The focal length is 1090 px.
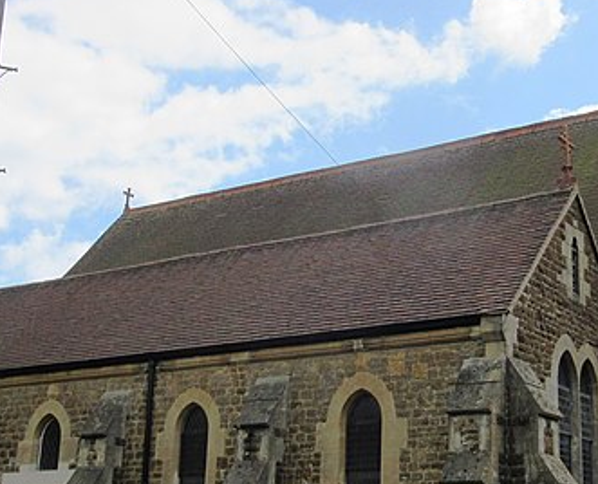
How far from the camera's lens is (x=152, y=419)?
20.5 meters

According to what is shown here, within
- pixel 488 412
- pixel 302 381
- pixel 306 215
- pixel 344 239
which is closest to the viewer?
pixel 488 412

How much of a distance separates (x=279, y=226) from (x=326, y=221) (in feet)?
5.40

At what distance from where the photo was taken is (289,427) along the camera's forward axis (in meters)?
18.5

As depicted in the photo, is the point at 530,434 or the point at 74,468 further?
the point at 74,468

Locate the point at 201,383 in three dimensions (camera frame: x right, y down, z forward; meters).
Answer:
(-1.76, 2.58, 20.09)

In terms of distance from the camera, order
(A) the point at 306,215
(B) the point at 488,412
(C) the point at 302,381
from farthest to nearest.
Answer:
(A) the point at 306,215, (C) the point at 302,381, (B) the point at 488,412

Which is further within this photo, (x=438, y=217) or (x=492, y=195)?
(x=492, y=195)

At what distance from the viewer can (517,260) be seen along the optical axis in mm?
17905

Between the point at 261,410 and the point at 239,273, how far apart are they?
17.9ft

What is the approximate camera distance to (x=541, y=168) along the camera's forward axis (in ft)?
85.4

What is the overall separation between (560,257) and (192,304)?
25.6 feet

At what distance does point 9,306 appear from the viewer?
1090 inches

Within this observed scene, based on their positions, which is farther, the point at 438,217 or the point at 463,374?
the point at 438,217

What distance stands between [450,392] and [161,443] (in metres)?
6.28

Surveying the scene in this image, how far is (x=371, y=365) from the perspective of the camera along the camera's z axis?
58.4 ft

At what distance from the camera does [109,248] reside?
3462 cm

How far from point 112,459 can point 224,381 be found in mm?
2697

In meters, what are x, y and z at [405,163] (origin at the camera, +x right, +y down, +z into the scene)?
(2.97, -2.18, 30.22)

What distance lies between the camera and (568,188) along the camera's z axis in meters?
19.4

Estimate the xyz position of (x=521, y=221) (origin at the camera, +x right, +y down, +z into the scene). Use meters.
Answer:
(3.97, -0.37, 19.30)

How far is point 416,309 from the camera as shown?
17.7 meters

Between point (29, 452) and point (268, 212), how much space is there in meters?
11.1
